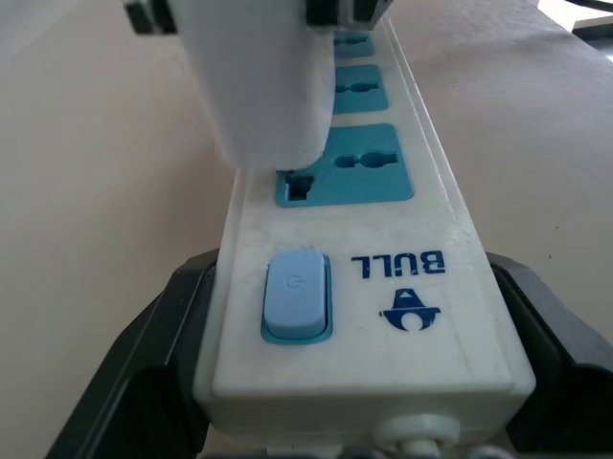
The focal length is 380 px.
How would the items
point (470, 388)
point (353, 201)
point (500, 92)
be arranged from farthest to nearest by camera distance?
point (500, 92) > point (353, 201) > point (470, 388)

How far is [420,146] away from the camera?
98mm

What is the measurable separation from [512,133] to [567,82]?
53mm

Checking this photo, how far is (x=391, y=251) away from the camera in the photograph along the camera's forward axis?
0.249 ft

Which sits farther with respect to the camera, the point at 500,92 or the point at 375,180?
the point at 500,92

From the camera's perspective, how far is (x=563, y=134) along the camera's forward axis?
15.3 cm

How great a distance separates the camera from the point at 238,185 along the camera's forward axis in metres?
0.10

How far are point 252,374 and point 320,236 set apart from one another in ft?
0.10

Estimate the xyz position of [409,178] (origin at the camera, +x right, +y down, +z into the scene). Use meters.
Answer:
(0.025, -0.013, 0.090)

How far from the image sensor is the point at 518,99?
173 mm

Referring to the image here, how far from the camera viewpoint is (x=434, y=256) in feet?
0.24

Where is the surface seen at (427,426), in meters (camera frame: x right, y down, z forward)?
(0.020, 0.032, 0.061)

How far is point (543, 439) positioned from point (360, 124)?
0.270 ft

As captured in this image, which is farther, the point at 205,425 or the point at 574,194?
the point at 574,194

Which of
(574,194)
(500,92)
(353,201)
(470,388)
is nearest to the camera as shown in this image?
(470,388)

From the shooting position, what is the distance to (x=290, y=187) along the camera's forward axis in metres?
0.09

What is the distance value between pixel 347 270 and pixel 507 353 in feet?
0.10

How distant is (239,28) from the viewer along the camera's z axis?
6.2 centimetres

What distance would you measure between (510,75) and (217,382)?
202mm

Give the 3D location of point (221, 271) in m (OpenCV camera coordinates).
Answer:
(-0.017, 0.008, 0.077)

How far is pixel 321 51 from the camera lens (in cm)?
7.0

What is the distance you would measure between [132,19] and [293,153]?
0.121 ft
